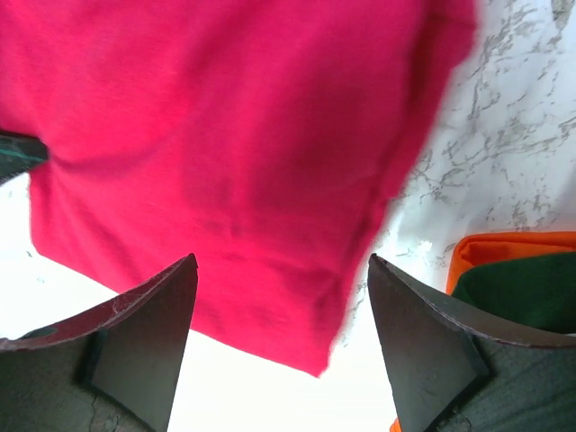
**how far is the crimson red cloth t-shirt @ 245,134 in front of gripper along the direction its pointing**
51mm

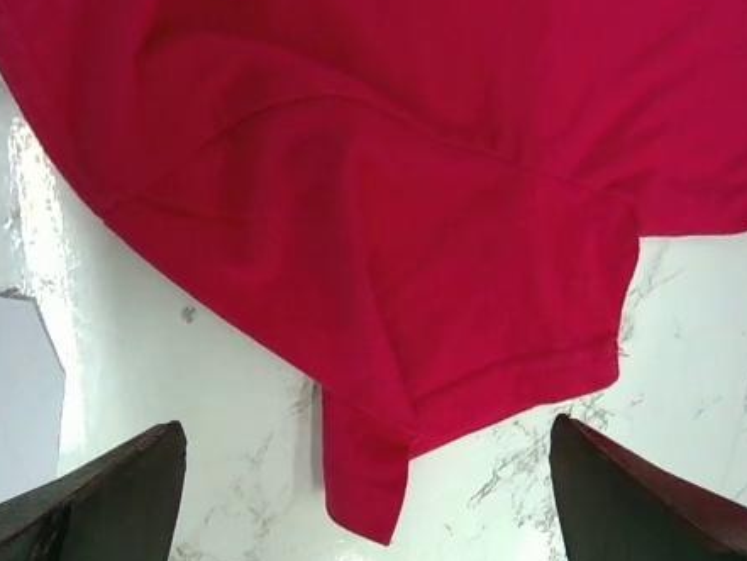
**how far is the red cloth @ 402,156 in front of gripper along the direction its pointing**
113mm

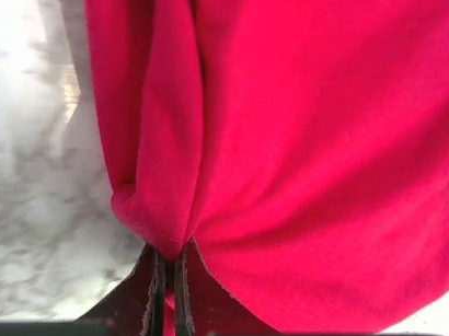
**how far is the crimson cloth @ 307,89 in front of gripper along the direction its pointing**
47mm

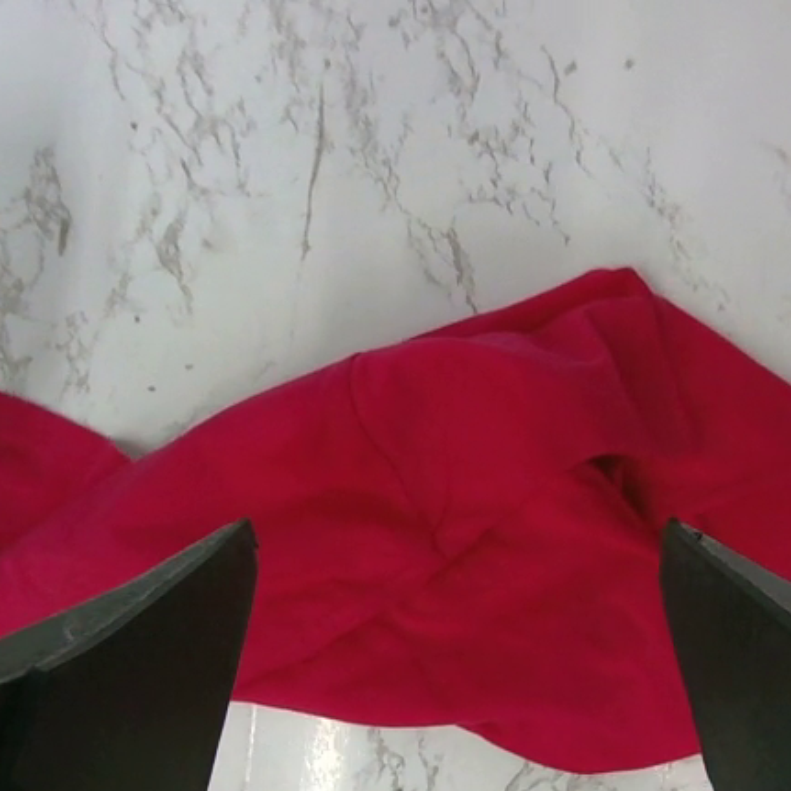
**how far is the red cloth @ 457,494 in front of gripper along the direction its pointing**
102mm

